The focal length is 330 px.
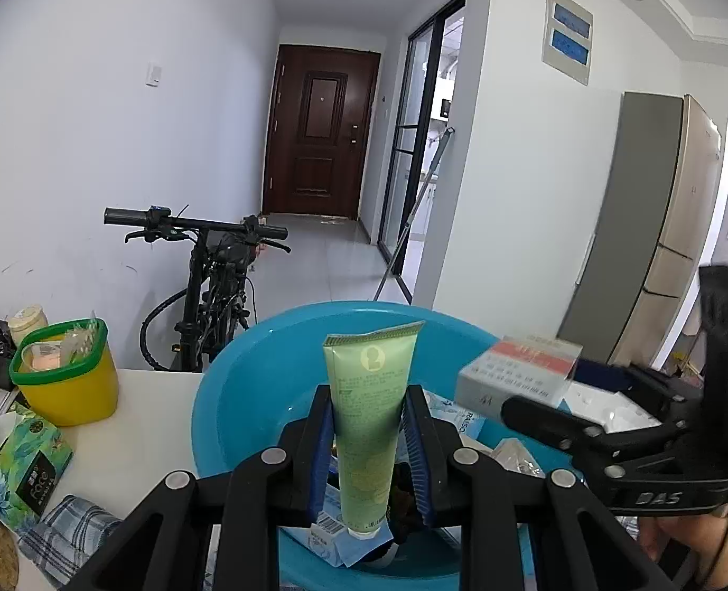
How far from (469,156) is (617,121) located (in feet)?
3.403

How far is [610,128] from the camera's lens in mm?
1234

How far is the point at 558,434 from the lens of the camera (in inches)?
4.58

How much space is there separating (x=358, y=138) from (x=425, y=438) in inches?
159.72

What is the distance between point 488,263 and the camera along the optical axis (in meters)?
1.562

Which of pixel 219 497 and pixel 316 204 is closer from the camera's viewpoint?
pixel 219 497

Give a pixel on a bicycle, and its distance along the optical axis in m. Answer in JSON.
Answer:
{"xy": [216, 281], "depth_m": 1.170}

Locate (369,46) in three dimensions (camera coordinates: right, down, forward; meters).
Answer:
(0.054, -3.012, 3.073)

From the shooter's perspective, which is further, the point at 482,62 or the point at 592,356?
the point at 592,356

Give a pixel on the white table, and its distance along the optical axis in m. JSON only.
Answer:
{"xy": [142, 429], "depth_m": 0.283}

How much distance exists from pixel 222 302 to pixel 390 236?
213.7 centimetres

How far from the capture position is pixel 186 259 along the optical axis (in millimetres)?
1485

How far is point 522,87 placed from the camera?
1.149 meters

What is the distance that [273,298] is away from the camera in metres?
2.138

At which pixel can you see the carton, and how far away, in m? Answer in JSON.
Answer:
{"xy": [520, 374], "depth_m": 0.162}

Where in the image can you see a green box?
(21,469)

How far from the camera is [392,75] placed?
108.69 inches

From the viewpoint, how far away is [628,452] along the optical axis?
90mm

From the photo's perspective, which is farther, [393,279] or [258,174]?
[258,174]

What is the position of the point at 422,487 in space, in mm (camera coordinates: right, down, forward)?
(15, 48, 70)

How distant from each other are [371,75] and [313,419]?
417.1 cm

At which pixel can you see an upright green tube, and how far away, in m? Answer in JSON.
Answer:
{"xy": [370, 419], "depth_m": 0.106}

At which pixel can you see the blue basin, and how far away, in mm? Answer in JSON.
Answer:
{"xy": [259, 371], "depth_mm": 307}
